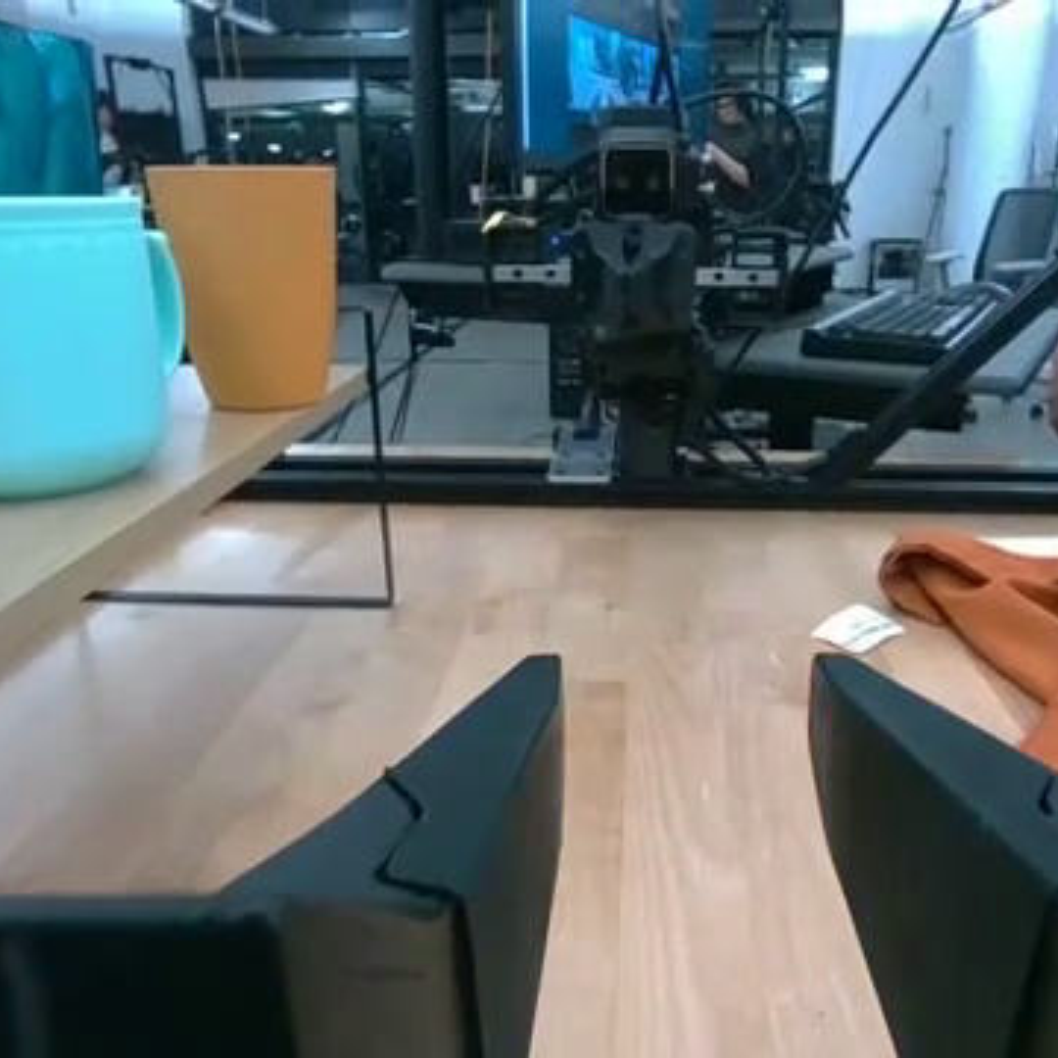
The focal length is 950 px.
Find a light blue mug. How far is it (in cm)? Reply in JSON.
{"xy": [39, 277], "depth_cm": 27.3}
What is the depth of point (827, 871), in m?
0.356
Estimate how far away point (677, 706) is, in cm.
47.0
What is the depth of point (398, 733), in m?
0.445
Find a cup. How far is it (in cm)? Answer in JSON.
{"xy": [248, 216], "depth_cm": 38.5}
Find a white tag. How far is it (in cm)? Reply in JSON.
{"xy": [853, 630], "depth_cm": 54.9}
